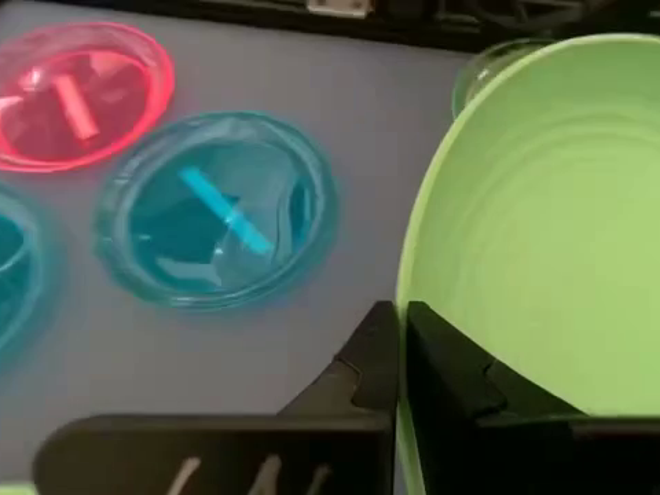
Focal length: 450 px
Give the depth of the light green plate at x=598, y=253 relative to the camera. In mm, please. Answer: 151 millimetres.
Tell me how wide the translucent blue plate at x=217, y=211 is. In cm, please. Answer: I'd put it at 16.1 centimetres.
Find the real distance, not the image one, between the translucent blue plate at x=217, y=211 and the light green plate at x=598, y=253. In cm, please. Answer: approx 23.0 centimetres
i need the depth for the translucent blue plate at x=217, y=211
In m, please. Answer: 0.297 metres or so.
